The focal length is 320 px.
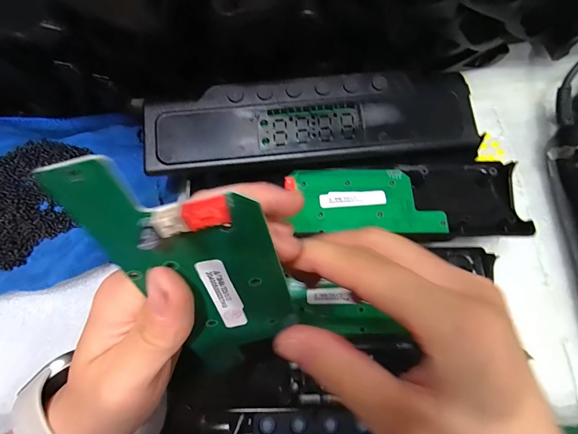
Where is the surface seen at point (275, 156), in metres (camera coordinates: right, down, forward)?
(-0.009, -0.044, 0.233)

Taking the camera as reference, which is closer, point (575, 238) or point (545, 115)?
point (575, 238)

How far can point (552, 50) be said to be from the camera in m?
0.304

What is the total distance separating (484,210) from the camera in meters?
0.246

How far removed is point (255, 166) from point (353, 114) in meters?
0.082

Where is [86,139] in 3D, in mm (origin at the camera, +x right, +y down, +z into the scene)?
(-185, -71, 295)

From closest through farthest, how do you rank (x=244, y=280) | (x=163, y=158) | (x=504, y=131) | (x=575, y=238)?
(x=244, y=280) < (x=163, y=158) < (x=575, y=238) < (x=504, y=131)

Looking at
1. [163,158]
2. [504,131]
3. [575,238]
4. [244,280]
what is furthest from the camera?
[504,131]

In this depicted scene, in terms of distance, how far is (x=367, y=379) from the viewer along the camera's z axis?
0.121 metres

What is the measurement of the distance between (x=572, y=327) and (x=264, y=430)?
23.8cm

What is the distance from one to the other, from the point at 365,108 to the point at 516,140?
0.519 ft

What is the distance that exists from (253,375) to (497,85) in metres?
0.342

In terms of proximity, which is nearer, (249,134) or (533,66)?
(249,134)

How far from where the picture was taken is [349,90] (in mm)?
244

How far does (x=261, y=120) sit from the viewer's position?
9.27 inches

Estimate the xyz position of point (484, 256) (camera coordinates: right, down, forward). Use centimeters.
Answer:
(15.4, 3.1, 25.5)

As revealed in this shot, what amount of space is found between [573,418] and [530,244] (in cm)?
12.7

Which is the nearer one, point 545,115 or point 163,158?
point 163,158

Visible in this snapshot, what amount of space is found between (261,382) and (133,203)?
0.603 ft

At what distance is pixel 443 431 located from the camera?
0.356 feet

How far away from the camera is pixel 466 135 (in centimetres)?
23.9

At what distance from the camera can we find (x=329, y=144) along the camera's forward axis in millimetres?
235

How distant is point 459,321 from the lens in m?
0.103
